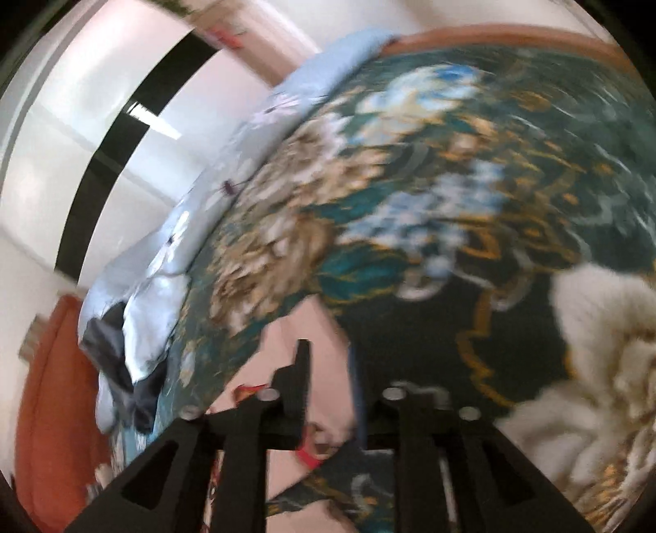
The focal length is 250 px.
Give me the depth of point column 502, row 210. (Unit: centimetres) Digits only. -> 11.6
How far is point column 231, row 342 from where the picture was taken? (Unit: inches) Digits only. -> 10.1
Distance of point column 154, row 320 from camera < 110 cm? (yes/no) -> yes
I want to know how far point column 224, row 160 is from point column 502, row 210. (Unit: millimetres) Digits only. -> 609
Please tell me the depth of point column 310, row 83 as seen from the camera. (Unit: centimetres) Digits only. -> 45.4
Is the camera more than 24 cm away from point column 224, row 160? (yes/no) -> yes
